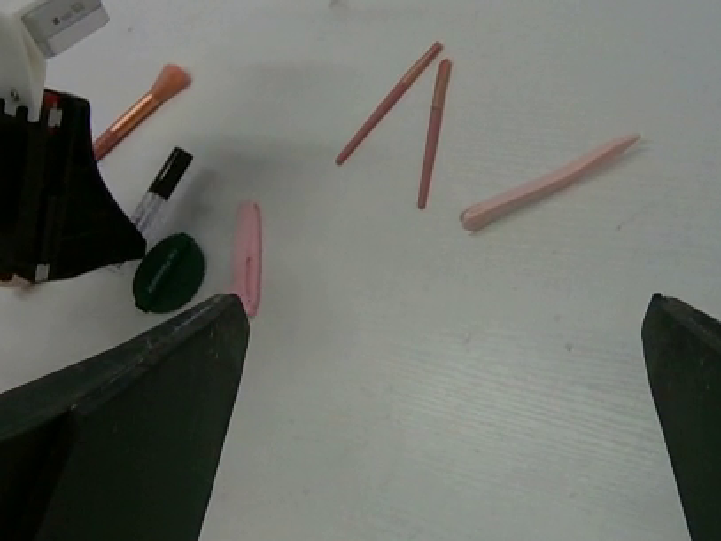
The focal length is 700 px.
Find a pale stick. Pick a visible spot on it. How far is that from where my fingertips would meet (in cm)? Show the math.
Where the fingertips would meet: at (440, 311), depth ≈ 14.9 cm
Pale stick: at (550, 181), depth ≈ 37.8 cm
Ahead = object depth − fingertip depth = 37.8 − 14.9 = 22.9 cm
Right of the fingertips ≈ 5.9 cm
Down from the fingertips ≈ -3.8 cm
Distance = √(ahead² + right² + down²) = √(22.9² + 5.9² + (-3.8)²) = 24.0 cm
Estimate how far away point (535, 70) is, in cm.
42.3
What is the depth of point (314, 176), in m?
0.440
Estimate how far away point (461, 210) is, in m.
0.396
